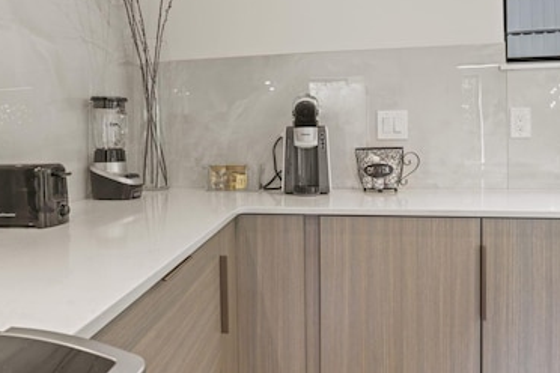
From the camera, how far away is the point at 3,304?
0.60 meters

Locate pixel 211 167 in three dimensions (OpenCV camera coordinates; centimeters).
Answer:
(-29, -8, 209)

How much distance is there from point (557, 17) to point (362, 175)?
1.02 meters

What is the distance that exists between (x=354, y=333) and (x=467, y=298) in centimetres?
34

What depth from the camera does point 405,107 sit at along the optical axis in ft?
6.86

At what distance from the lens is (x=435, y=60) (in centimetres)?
207

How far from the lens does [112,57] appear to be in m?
2.01

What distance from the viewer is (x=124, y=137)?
6.41 feet

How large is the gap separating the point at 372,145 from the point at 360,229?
2.04ft

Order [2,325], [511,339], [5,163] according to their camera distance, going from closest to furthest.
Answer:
[2,325] < [5,163] < [511,339]

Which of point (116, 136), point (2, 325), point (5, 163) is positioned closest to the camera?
point (2, 325)

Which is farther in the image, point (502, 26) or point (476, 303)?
point (502, 26)

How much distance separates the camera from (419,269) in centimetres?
158

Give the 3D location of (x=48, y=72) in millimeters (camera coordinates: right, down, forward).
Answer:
(-734, -361, 1531)

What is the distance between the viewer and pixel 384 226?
1.58m

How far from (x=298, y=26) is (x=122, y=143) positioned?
877 millimetres

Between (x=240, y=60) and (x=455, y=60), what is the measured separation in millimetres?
857

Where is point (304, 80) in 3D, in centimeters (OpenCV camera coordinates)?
(10, -44, 212)

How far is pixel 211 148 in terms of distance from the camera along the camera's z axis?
219cm

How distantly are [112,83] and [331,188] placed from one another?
1002 millimetres

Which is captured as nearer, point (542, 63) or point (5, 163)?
point (5, 163)

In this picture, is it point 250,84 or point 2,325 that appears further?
point 250,84

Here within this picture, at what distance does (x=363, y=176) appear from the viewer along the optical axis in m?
2.03
